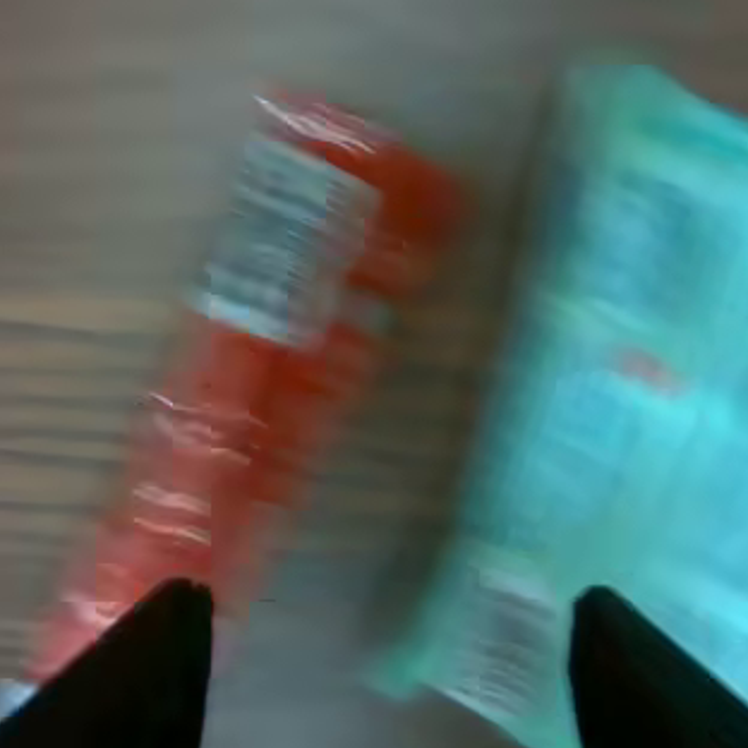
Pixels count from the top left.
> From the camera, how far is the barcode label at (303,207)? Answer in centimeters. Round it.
15
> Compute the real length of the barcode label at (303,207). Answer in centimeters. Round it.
4
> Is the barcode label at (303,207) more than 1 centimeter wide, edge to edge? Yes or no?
Yes.
